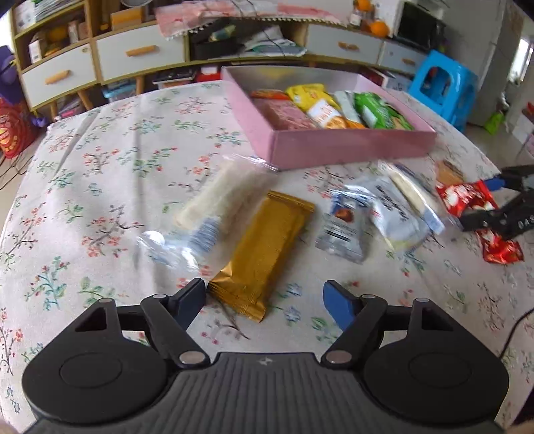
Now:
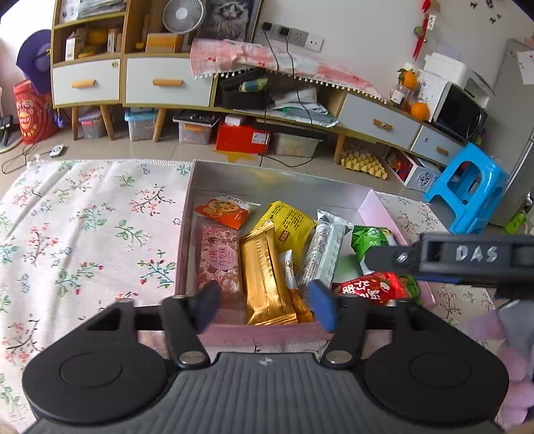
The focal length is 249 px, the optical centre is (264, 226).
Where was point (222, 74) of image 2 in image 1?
[191, 31]
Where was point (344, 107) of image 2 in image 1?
[309, 37]
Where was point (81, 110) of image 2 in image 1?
[59, 104]
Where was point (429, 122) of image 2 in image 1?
[390, 37]
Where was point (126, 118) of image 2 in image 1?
[106, 95]
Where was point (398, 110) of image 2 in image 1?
[359, 31]
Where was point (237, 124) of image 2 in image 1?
[214, 72]
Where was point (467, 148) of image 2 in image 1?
[431, 55]
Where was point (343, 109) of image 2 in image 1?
[309, 38]
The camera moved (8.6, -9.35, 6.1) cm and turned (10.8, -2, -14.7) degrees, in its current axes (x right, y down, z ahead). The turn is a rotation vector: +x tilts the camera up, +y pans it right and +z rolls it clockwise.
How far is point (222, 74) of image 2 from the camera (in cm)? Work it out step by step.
Same point in image 1: (191, 31)
Lens distortion: too large to triangulate
Depth ≈ 80.8 cm
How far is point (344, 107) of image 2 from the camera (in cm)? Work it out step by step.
Same point in image 1: (309, 37)
Lens distortion: too large to triangulate
Depth ≈ 94.7 cm
